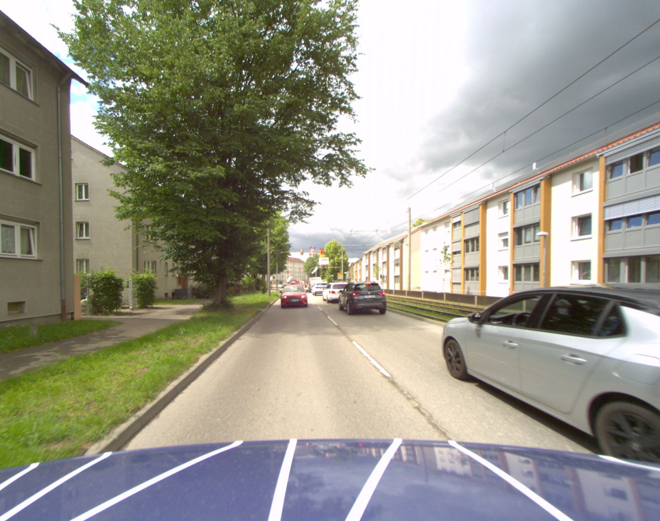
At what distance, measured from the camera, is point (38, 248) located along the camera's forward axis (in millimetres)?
9368

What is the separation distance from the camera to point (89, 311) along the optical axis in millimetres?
12768

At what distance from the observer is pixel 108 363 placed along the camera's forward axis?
5216 millimetres

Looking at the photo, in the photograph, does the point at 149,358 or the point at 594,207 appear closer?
the point at 149,358

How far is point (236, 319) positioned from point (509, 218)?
23.4 m

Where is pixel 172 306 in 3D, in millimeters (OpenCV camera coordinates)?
(-10500, 3062, 19152)

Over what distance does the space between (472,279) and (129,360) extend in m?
30.0

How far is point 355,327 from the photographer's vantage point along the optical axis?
11.7 meters

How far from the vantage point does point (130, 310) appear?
15598mm

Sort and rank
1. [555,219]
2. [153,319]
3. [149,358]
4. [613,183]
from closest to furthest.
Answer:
[149,358], [153,319], [613,183], [555,219]

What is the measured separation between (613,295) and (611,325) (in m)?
19.1

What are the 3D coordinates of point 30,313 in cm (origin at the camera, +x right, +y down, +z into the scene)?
(-979, 172, 886)

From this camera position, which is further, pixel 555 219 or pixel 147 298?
pixel 555 219

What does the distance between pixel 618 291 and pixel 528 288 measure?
6.05 meters

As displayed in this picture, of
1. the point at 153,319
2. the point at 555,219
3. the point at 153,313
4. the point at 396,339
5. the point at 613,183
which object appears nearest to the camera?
the point at 396,339

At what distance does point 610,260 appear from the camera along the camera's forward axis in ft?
58.1

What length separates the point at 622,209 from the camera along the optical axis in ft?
57.0

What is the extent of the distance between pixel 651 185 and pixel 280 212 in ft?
55.8

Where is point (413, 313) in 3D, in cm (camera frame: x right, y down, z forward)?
(458, 308, 1821)

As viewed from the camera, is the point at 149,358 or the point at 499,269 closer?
the point at 149,358

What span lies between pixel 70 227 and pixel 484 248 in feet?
95.7

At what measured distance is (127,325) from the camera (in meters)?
10.9

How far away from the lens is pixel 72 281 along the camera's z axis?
10671 mm
